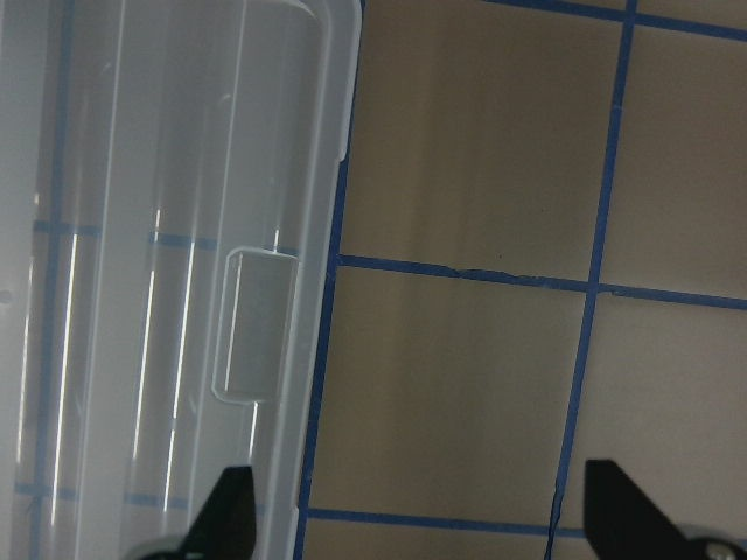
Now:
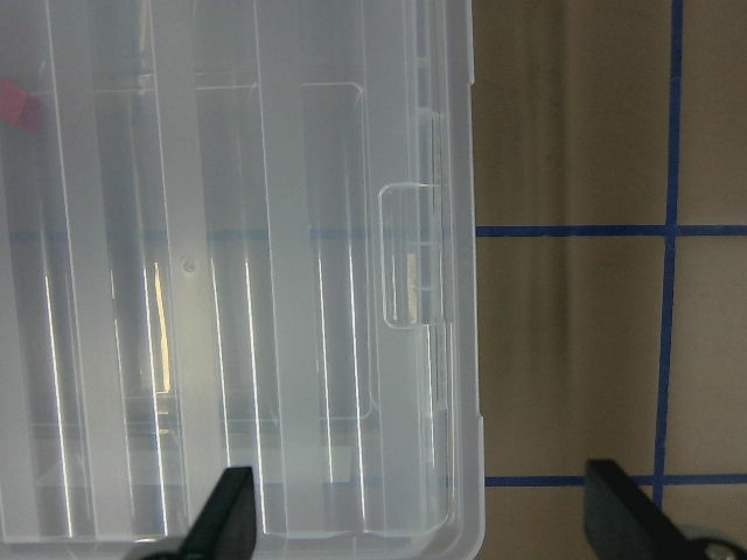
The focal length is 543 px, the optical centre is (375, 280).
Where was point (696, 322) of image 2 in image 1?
[353, 356]
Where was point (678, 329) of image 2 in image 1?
[334, 361]
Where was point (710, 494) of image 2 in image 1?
[358, 533]
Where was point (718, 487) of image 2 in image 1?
[366, 527]
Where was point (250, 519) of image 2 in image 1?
on the gripper
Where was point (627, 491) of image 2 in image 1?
on the gripper
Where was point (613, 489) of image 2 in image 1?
on the gripper
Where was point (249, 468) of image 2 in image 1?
on the gripper
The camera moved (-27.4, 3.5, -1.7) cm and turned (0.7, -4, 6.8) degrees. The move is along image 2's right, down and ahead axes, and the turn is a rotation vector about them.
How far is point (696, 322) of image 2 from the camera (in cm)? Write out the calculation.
In image 1: (353, 356)
Lens distortion: small
Without the rotation = (353, 356) rotated by (-0.7, 4, -6.8) degrees = (400, 363)
Shift in x = 400 - 696 = -296 px
Pixels from centre = 400 - 375 = 25 px
Depth = (focal length × move right - pixels from centre × move ahead) / shift = (543 × (-27.4) - 25 × (-1.7)) / (-296) = (-14878.2 - (-42.5)) / (-296) = -14835.7 / (-296) = 50.1 cm
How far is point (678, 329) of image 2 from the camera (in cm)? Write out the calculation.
In image 1: (334, 361)
Lens distortion: small
Without the rotation = (334, 361) rotated by (-0.7, 4, -6.8) degrees = (382, 370)
Shift in x = 382 - 678 = -296 px
Pixels from centre = 382 - 375 = 7 px
Depth = (focal length × move right - pixels from centre × move ahead) / shift = (543 × (-27.4) - 7 × (-1.7)) / (-296) = (-14878.2 - (-11.9)) / (-296) = -14866.3 / (-296) = 50.2 cm
